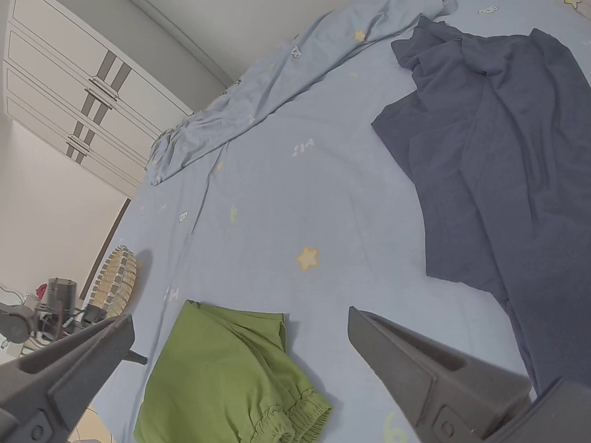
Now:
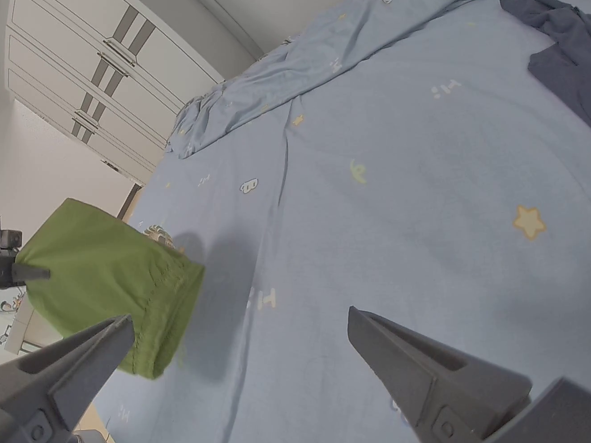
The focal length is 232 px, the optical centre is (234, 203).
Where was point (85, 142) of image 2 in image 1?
[79, 162]
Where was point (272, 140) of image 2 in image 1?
[202, 181]
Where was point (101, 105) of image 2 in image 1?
[91, 132]
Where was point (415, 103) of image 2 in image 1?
[281, 160]
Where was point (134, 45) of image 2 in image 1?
[115, 83]
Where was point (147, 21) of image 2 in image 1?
[124, 63]
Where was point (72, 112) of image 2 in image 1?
[65, 136]
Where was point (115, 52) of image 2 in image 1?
[99, 88]
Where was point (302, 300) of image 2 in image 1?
[188, 295]
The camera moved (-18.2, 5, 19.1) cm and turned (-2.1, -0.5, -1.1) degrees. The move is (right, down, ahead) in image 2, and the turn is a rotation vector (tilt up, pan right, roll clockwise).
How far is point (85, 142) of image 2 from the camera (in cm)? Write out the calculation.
Same point in image 1: (79, 162)
Lens distortion: too large to triangulate
Depth by eye ≈ 198.2 cm
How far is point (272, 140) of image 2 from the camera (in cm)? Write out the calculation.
Same point in image 1: (202, 181)
Lens distortion: small
With the camera's turn undone = (202, 181) rotated by (2.1, 0.5, 1.1) degrees = (204, 172)
Shift in x = 204 − 272 = -68 px
Pixels from centre = 204 − 234 = -30 px
Depth = (focal length × move right − pixels from centre × move ahead) / shift = (232 × (-18.2) − (-30) × 19.1) / (-68) = (-4222.4 − (-573)) / (-68) = -3649.4 / (-68) = 53.7 cm
